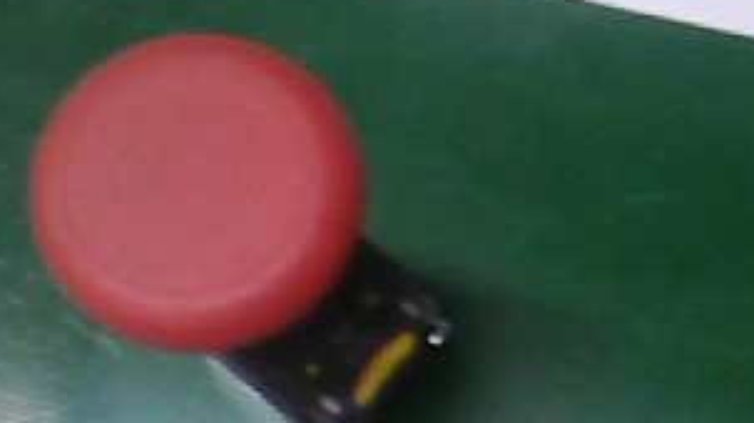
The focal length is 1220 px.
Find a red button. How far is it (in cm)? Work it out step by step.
Position in the image: (200, 165)
Endpoints: (31, 192), (362, 192)
Apparent size = 362 - 31 = 331 px
Actual size ≈ 3.8 cm
Distance from the camera = focal length × actual size / apparent size = 1220 × 3.8 / 331 = 14.0 cm
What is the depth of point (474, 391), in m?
0.212
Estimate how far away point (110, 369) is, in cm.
21.4
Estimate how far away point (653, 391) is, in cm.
21.2
